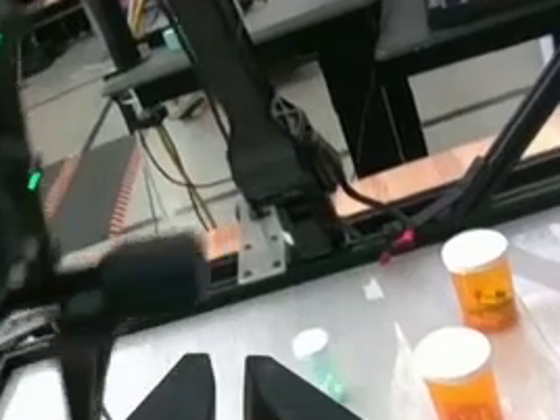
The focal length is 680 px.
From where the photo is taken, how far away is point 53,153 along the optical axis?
3920 mm

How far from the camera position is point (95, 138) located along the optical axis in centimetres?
398.8

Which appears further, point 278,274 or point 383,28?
point 383,28

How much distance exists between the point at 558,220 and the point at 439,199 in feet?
0.361

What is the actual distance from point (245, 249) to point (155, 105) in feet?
1.541

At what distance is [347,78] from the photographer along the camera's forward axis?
1.069m

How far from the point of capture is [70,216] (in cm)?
317.4

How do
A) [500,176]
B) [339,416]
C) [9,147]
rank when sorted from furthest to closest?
[500,176] > [9,147] > [339,416]

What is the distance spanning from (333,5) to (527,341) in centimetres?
65.3

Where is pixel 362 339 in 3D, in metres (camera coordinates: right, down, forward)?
(0.067, 0.109, 0.578)

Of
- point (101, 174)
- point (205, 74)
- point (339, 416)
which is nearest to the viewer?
point (339, 416)

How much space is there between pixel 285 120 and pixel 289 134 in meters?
0.015

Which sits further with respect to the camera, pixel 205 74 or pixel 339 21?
pixel 339 21

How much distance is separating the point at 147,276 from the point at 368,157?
0.898 m

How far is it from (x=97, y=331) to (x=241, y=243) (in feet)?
1.525

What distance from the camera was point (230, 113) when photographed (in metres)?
0.579

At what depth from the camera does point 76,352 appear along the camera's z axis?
0.270 metres

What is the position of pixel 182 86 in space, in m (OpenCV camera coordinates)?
(-0.155, -0.193, 1.071)

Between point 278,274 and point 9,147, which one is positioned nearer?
point 9,147

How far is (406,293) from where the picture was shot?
615mm

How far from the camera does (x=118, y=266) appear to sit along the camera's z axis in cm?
26.7

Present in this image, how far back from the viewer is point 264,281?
67.8 cm

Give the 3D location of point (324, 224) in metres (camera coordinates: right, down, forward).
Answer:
(0.041, 0.015, 0.676)
